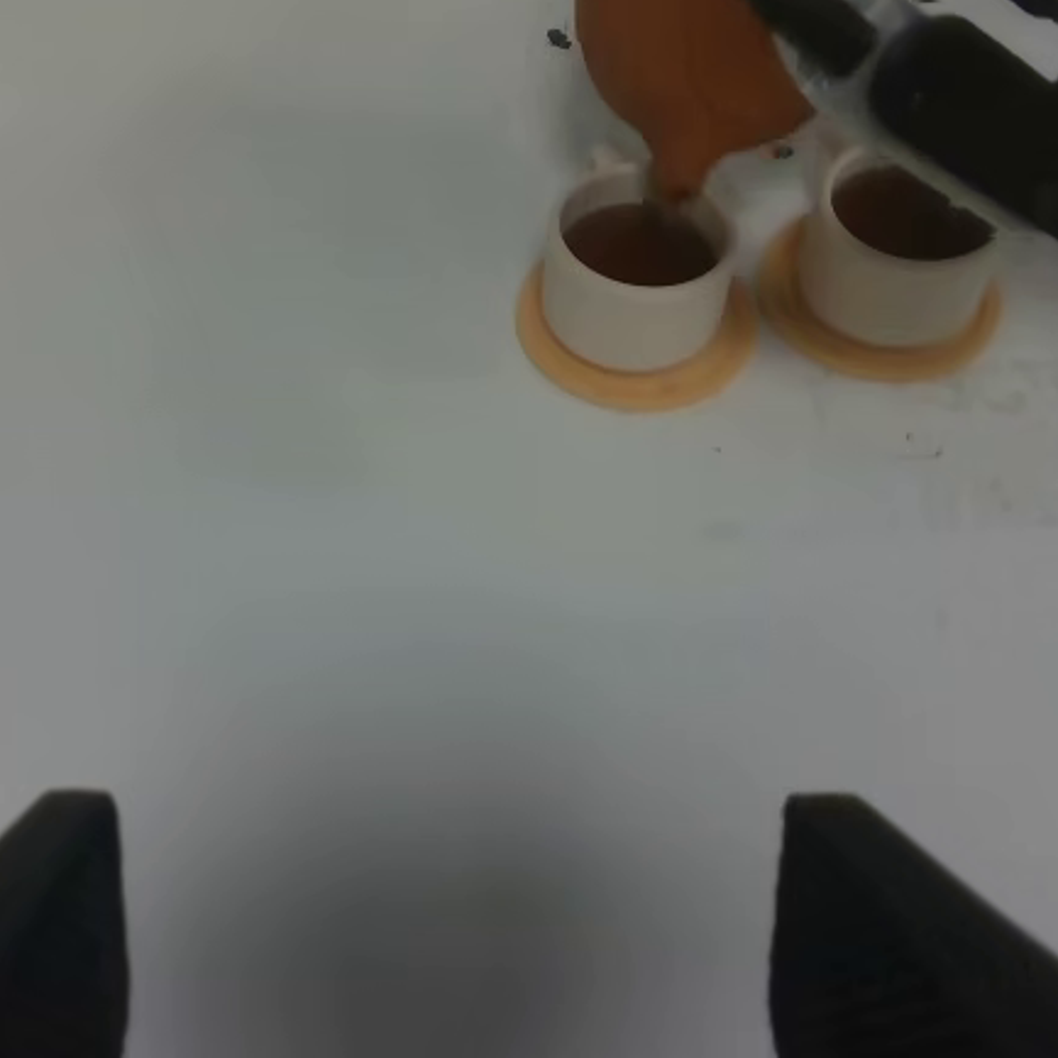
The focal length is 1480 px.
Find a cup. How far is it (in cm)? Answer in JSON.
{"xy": [893, 301], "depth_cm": 43.1}
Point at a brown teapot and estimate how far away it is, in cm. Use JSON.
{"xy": [678, 50], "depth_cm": 38.6}
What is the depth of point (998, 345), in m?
0.455
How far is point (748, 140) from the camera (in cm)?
40.7
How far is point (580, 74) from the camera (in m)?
0.531
